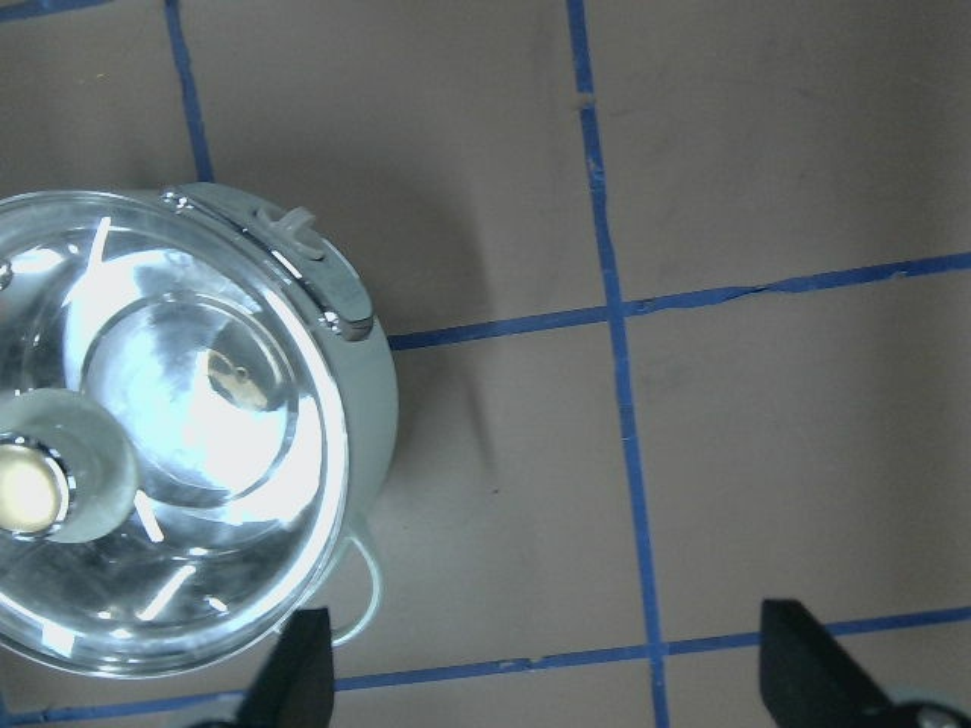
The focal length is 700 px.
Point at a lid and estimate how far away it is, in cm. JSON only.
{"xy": [143, 310], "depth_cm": 41.1}
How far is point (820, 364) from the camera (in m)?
0.444
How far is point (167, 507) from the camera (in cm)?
43.8
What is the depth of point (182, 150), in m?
0.437
